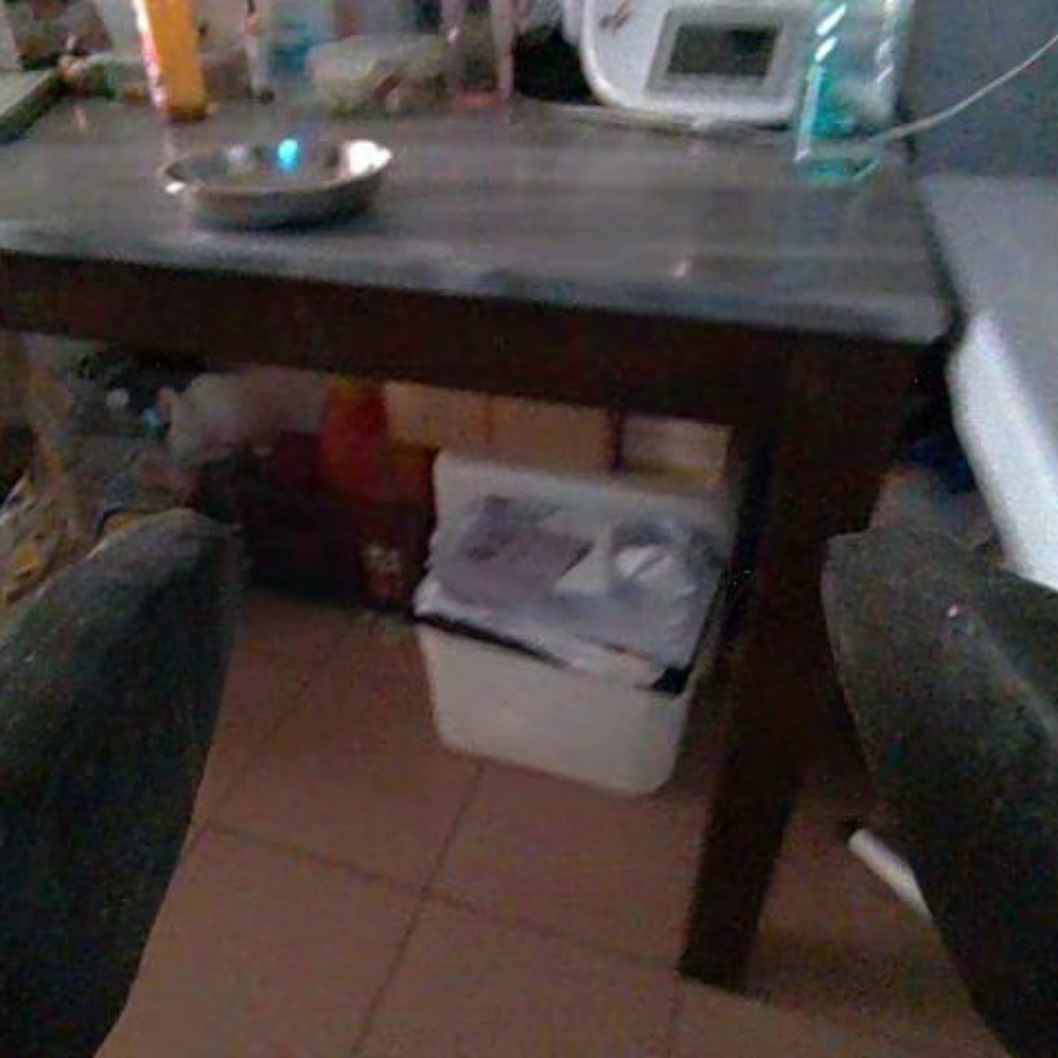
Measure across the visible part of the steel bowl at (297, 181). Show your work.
Physical size ≈ 13.2 cm
Opposite edges: (171, 191), (382, 175)
Size in pixels = √((382 - 171)² + (191 - 175)²) = 212 px
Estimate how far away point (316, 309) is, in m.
0.546
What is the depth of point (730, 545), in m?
1.022
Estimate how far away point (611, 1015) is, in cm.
82.6
